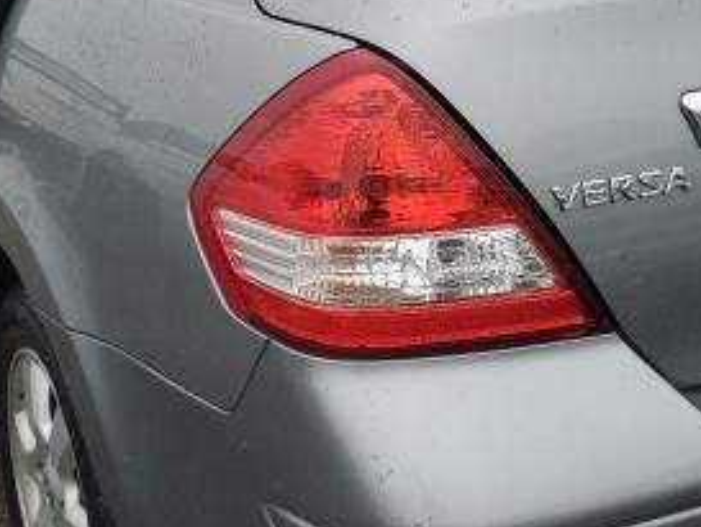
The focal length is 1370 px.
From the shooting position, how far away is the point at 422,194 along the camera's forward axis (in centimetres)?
138

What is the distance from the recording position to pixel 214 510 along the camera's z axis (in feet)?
5.22

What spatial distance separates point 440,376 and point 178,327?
13.6 inches

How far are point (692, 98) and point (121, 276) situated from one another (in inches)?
28.0

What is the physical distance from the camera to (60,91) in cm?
186

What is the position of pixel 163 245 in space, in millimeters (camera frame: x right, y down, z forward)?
(-209, -22, 1582)

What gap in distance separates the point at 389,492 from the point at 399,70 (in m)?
0.42

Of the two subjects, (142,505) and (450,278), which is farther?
(142,505)

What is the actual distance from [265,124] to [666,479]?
55 cm

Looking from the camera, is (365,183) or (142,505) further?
(142,505)

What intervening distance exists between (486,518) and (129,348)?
0.54m

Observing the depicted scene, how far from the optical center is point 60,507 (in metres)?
2.18

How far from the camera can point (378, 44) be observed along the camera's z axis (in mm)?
1390

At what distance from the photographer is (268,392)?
1453 mm

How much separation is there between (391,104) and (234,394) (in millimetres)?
361

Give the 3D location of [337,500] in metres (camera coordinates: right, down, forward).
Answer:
(-0.01, 0.23, 1.39)

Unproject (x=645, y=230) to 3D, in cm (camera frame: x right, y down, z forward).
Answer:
(31, -3, 140)

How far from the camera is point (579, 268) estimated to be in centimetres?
140

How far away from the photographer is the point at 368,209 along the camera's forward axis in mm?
1393

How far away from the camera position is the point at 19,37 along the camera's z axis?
2.02 m

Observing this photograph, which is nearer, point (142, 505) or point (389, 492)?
point (389, 492)
